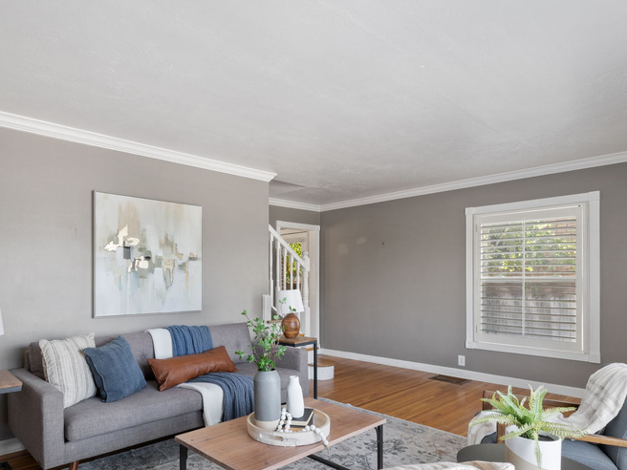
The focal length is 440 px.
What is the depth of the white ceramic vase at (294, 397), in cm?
241.0
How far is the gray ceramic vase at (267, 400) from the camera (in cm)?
236.5
